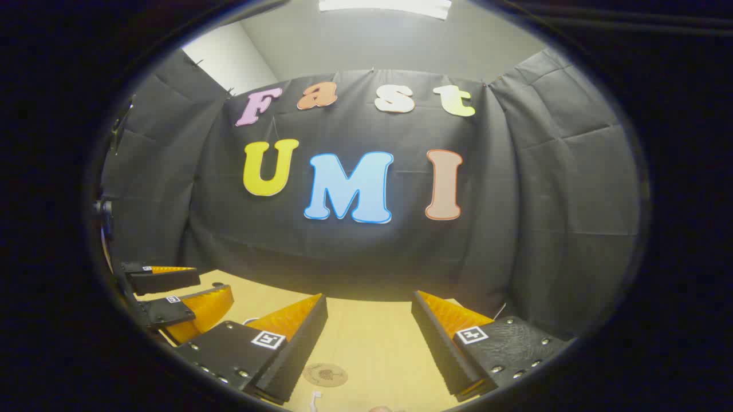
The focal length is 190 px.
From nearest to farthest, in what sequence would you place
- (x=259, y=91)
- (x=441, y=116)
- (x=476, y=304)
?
(x=476, y=304) < (x=441, y=116) < (x=259, y=91)

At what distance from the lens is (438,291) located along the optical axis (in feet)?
2.248

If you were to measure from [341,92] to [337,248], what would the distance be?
893 millimetres

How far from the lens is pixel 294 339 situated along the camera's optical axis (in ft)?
0.220

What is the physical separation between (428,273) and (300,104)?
1.141 meters

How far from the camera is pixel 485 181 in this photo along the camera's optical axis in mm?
639

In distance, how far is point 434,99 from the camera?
726mm

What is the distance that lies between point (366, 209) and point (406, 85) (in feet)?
2.583

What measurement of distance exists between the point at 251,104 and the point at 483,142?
1356mm

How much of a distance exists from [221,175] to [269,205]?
427 millimetres

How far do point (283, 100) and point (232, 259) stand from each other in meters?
1.058

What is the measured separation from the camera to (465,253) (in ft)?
2.177

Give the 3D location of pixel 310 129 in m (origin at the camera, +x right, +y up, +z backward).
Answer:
(-0.277, 0.450, -0.781)

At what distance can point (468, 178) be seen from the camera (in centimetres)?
67.6

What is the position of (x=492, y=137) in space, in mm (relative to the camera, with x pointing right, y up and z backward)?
(583, 390, -642)

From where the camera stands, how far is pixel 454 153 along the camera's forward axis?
67.5 centimetres

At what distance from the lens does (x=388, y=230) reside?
701 millimetres

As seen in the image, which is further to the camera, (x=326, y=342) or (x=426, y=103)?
(x=426, y=103)

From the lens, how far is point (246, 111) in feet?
2.648

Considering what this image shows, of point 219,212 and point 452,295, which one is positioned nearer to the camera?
point 452,295

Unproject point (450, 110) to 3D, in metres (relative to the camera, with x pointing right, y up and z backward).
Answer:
(0.412, 0.566, -0.708)

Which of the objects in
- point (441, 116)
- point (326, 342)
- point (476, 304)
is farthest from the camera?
point (441, 116)

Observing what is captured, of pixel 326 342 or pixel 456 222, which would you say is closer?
pixel 326 342
